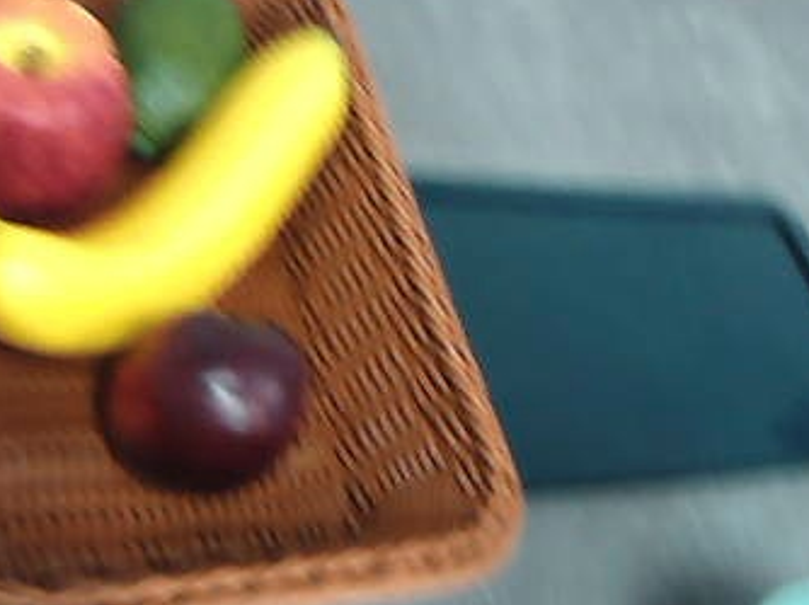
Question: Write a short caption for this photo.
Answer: Assorted fruit in a brown woven basket

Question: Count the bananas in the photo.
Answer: One banana.

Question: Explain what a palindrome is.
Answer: A palindrome is a word or phrase that reads the same forwards and backwards, such as "level".

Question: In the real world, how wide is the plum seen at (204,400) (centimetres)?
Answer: I'd say 6.4 cm.

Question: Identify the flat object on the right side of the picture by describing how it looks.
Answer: It is a flat, dark teal rectangular object with rounded corners and a darker rim.

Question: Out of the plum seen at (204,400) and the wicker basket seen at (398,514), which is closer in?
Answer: the plum

